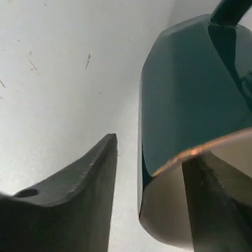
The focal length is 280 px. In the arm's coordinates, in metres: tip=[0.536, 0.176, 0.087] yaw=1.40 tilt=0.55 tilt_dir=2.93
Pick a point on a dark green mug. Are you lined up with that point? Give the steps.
Dark green mug: at (191, 91)
Going straight down, the gripper lands at: (148, 99)
Offset right in the image ≈ 0.019 m
Offset up in the image ≈ 0.029 m
Image right, in the arm's axes = (cos(yaw), sin(yaw)) = (cos(1.40), sin(1.40)) = (0.170, 0.985)
Image up, in the arm's axes = (-sin(yaw), cos(yaw)) = (-0.985, 0.170)
Move = offset right × image right + offset up × image up = 0.019 × (0.170, 0.985) + 0.029 × (-0.985, 0.170) = (-0.025, 0.024) m
Target = tip + move = (0.536, 0.176) + (-0.025, 0.024) = (0.511, 0.200) m
Distance to move = √((-0.025)² + 0.024²) = 0.035 m
Lined up (within 0.02 m)? 0.035 ≥ 0.02, so no
